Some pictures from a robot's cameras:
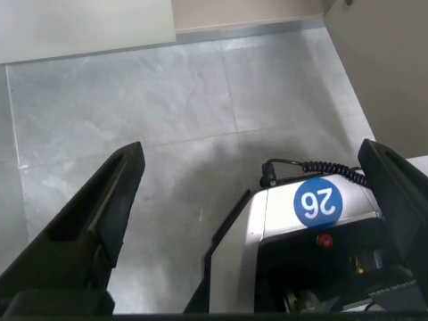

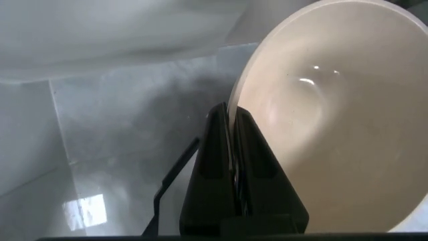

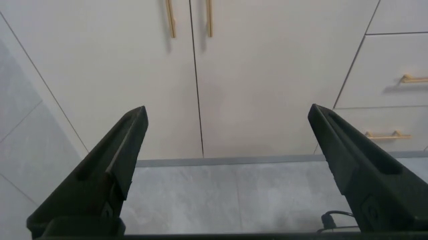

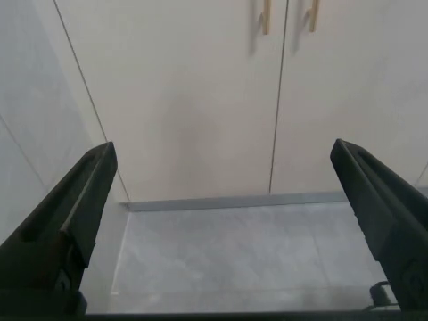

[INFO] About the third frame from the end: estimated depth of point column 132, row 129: 60.5 centimeters
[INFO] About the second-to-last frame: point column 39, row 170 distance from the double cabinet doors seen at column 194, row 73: 49.9 centimeters
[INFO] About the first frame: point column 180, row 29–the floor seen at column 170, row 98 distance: 18.6 centimeters
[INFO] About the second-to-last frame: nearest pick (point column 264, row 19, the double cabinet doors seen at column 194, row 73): point column 264, row 19
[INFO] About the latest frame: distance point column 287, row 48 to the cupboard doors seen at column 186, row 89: 20.9 centimeters
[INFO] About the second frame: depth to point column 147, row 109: 60.4 centimeters
